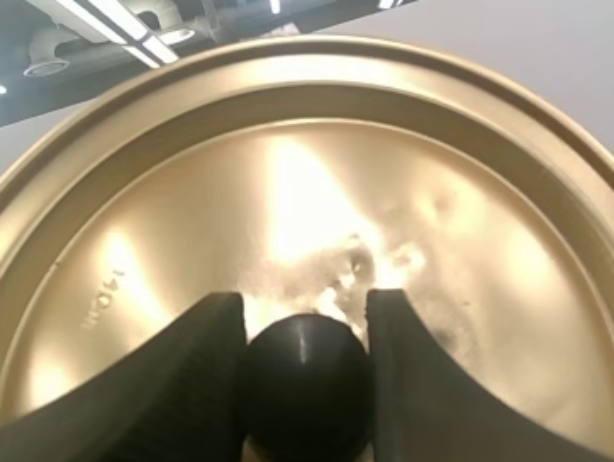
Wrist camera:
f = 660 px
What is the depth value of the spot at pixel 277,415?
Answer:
That's 11.8 centimetres.
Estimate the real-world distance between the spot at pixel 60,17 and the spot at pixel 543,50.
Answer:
Roughly 386.6 centimetres.
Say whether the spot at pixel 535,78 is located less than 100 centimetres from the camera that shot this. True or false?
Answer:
true
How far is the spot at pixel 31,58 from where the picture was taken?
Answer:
That's 413.8 centimetres.
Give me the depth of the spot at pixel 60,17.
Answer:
The spot at pixel 60,17 sits about 388.2 centimetres away.
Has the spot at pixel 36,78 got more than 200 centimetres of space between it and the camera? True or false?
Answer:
true
